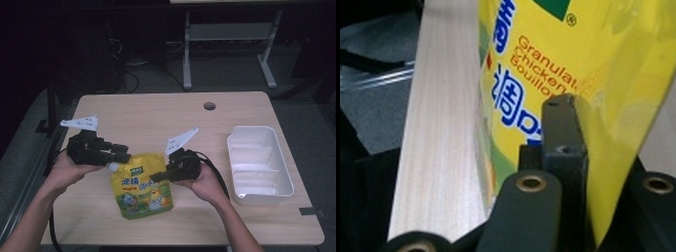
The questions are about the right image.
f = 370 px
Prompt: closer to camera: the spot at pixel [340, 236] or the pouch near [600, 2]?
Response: That's the pouch near [600, 2].

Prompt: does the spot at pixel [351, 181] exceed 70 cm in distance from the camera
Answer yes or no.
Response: No

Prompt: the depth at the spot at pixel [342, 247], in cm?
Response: Roughly 38.0 cm.

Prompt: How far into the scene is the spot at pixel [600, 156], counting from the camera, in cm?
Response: Approximately 7.2 cm.

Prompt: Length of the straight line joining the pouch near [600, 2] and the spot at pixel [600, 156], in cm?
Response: The distance is about 3.5 cm.

